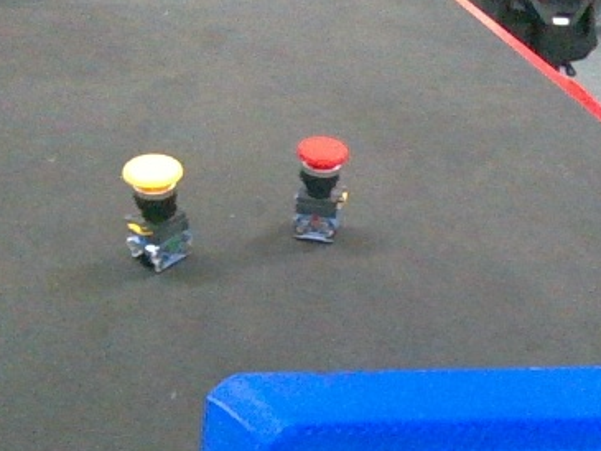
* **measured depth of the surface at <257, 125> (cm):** 72.8
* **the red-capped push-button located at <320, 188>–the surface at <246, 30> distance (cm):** 52.4
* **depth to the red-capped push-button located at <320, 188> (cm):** 51.6
